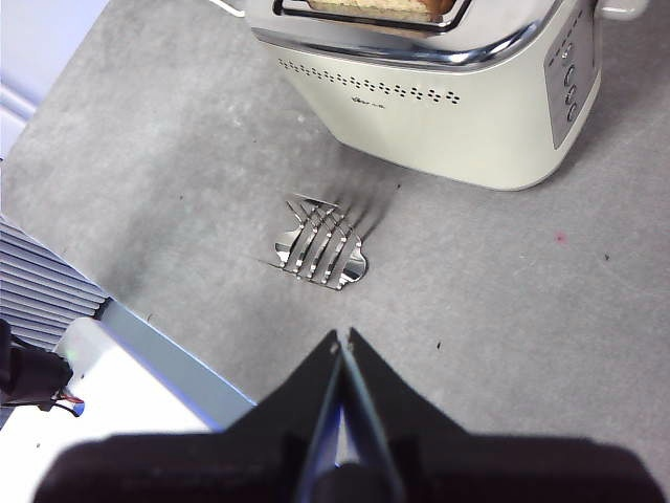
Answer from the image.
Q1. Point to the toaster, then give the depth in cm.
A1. column 440, row 94, 31 cm

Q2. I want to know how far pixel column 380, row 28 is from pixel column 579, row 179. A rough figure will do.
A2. 22 cm

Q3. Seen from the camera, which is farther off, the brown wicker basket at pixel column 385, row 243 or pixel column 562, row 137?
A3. not visible

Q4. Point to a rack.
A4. column 320, row 246

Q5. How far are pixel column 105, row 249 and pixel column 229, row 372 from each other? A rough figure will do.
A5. 29 cm

